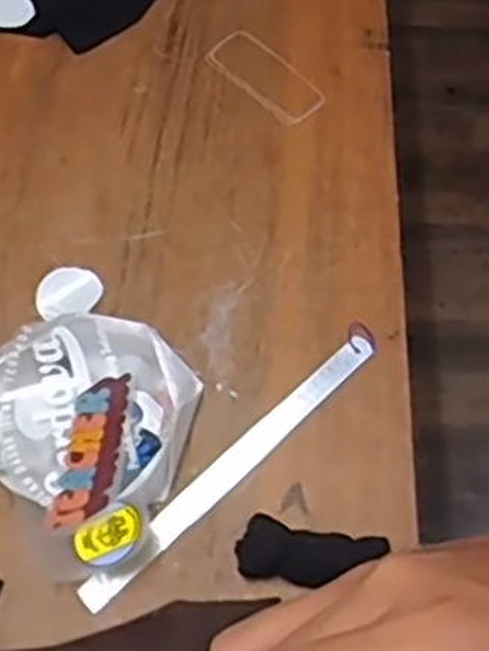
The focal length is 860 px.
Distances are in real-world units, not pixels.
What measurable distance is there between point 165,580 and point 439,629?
58.2 cm

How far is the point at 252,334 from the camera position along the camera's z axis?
869 mm

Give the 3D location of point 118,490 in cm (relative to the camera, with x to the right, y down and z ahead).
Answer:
(-10.3, 13.6, 77.8)

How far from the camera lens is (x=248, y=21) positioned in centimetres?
103.4

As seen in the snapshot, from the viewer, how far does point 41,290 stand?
35.11 inches

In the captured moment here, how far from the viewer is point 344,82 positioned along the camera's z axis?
38.74 inches

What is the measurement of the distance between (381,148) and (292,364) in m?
0.272

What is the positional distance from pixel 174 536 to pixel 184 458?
0.223 feet

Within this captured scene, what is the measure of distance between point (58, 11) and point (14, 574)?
0.643 meters

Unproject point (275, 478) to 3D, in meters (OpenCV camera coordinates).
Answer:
(0.031, 0.137, 0.817)

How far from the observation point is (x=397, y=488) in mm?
801

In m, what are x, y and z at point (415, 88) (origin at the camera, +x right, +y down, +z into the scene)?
(0.404, -0.562, 1.962)

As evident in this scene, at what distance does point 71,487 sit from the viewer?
0.784 m

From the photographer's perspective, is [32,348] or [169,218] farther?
[169,218]

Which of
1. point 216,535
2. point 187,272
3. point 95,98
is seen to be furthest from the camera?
point 95,98

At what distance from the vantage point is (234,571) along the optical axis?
0.779 m

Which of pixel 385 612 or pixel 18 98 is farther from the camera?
pixel 18 98

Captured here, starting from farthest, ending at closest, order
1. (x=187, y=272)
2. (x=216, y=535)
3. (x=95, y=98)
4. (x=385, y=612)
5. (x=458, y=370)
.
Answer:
(x=458, y=370) → (x=95, y=98) → (x=187, y=272) → (x=216, y=535) → (x=385, y=612)

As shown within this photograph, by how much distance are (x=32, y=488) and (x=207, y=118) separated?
0.439 metres

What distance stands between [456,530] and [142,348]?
3.017 feet

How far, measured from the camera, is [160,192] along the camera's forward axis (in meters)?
0.940

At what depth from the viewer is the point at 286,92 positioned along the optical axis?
3.219 feet
